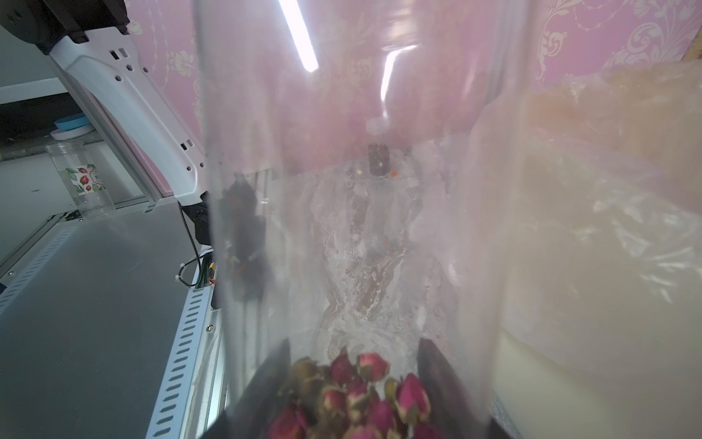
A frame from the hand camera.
distance camera the spot at pixel (214, 276)
Roughly is fine. 0.44 metres.
Let me check the distance from the spot at pixel (171, 402) to the spot at pixel (633, 93). Roughly is fine. 0.56 metres.
What's the z-distance of the spot at pixel (79, 150) from the camera? Roughly is fine. 0.59 metres.
Tell me the distance from the camera to the spot at pixel (621, 123). Roughly is fine. 0.20 metres.
Depth estimate for the spot at pixel (171, 402), please. Roughly is fine. 0.31 metres.
Find the depth of the spot at pixel (633, 93). Roughly is fine. 0.20 metres.
